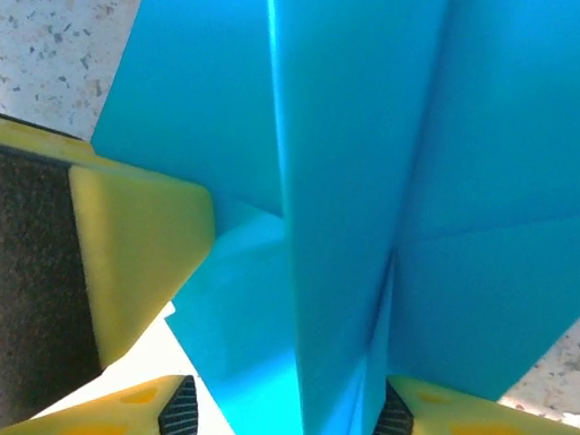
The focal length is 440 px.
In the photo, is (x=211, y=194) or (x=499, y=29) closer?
(x=499, y=29)

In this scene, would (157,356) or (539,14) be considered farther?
(157,356)

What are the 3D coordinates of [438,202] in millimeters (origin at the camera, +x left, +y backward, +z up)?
(-30, -91, 3)

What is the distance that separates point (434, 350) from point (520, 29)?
0.064 meters

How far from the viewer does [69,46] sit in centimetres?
12.9

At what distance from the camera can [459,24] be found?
82mm

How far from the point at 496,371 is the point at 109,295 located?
0.079 metres

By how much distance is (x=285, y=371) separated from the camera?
0.112 meters

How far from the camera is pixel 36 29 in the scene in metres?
0.133

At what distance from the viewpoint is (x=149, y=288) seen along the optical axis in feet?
0.264

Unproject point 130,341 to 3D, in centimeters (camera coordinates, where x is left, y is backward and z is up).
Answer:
(2.8, -7.7, -2.2)

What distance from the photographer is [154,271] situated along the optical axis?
0.268ft

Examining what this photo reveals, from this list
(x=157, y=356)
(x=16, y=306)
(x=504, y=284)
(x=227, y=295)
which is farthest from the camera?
(x=157, y=356)

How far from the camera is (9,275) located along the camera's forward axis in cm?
6.4

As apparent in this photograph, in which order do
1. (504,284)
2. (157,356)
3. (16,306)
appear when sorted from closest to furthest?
(16,306), (504,284), (157,356)

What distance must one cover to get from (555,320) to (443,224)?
0.029 metres

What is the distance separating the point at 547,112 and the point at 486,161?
1.3 cm

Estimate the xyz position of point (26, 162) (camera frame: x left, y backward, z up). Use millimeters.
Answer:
(38, -62, 8)

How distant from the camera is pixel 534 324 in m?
0.089

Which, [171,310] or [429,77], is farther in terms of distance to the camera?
[171,310]

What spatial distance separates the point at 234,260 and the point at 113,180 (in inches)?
1.78

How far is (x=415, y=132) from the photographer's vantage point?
87 mm

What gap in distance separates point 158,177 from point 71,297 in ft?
0.091
